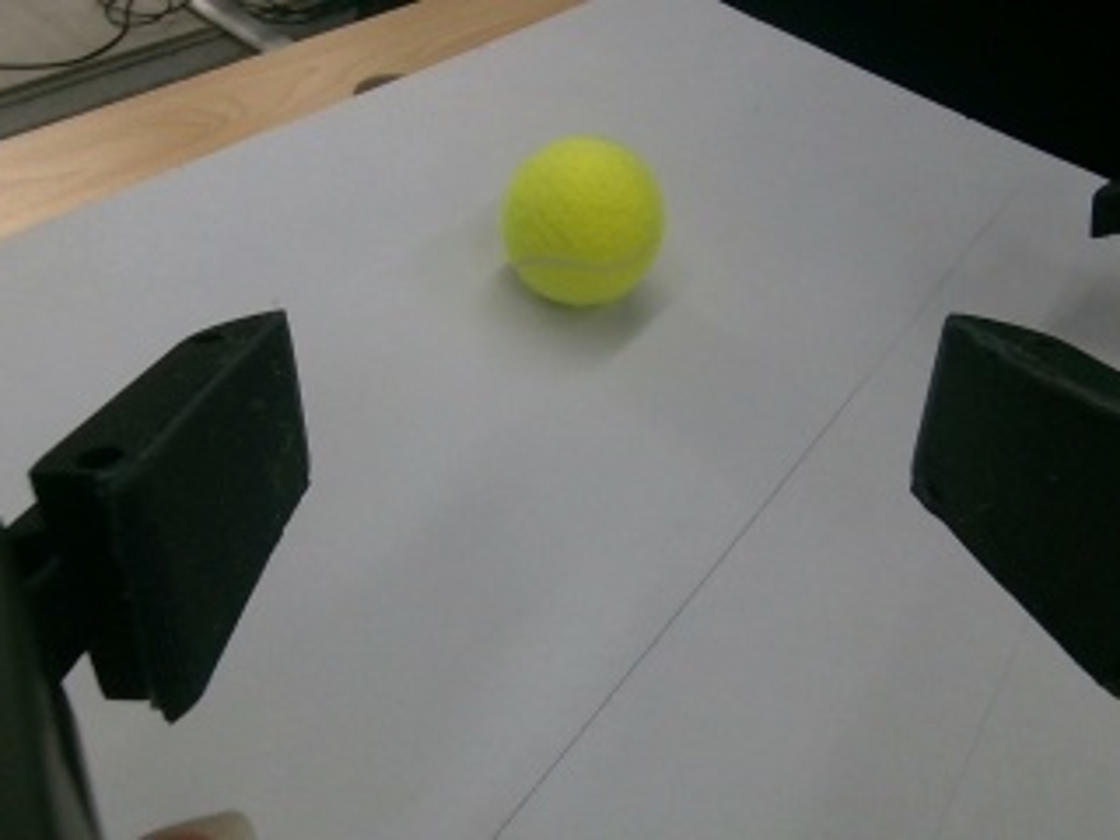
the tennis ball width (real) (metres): 0.063
